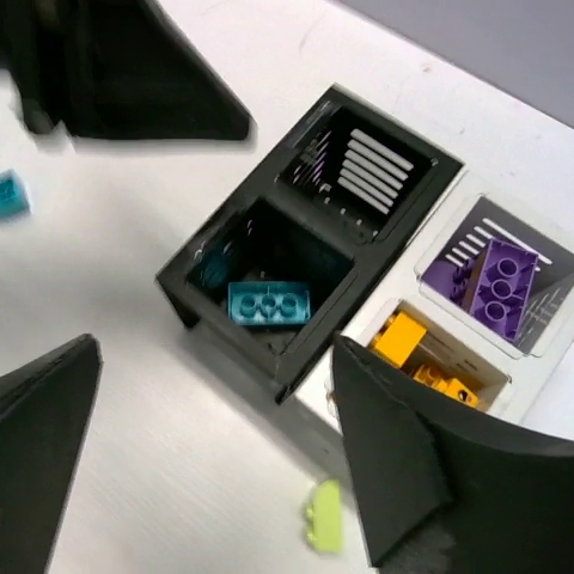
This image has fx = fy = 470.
In 'from the camera, the teal brick at x=270, y=303 is on the ___ of the purple brick at x=501, y=282', which option is correct, right or left?
Left.

Scanning this image right to left, as in Arabic, would you reach the tray at x=378, y=313 after or before the centre?
Before.

Seen from the camera, does reaching the teal brick at x=270, y=303 from its left put the hand between the purple brick at x=501, y=282 and the teal brick at x=270, y=303?
No.

